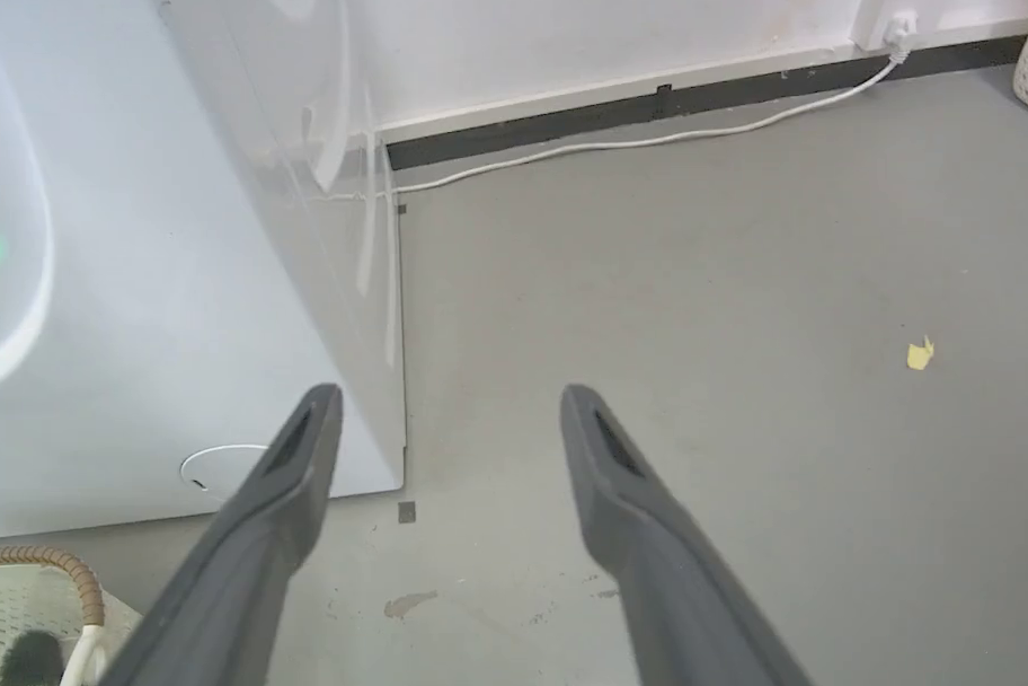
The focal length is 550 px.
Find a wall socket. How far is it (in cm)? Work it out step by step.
Pixel: (892, 0)
Edges: (859, 9), (945, 9)
Size in the image = 945 - 859 = 86 px
Real size: about 10.5 cm
Distance = focal length * real size / size in the image = 550 * 10.5 / 86 = 67.2 cm
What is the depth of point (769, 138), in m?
0.722
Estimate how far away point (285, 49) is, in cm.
32.7
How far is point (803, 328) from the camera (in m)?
0.551
